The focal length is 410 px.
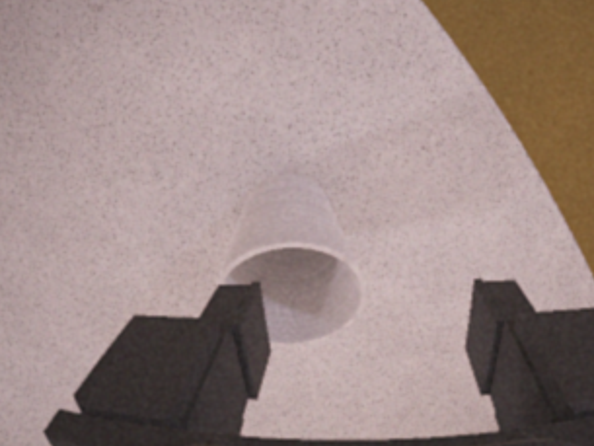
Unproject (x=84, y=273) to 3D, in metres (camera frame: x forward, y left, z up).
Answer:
(0.321, 0.183, -0.040)

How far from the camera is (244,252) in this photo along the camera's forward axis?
204mm

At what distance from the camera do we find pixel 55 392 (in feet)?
1.456

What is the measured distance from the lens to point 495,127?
0.255 meters

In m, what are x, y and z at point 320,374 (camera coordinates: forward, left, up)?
(0.430, -0.022, -0.166)

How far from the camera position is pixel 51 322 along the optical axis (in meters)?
0.359

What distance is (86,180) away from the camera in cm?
26.8

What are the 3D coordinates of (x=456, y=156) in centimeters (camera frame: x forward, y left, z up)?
(26.9, -11.0, 4.7)

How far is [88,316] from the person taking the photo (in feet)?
1.163

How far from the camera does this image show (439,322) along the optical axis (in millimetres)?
385

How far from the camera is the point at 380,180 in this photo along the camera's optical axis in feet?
0.919

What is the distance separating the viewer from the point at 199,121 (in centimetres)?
24.8
